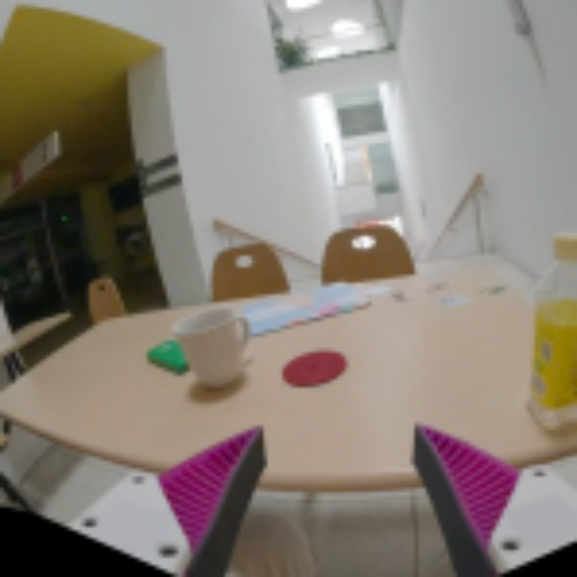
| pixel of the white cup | x=211, y=346 |
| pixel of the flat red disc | x=315, y=369 |
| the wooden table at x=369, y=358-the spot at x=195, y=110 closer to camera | The wooden table at x=369, y=358. |
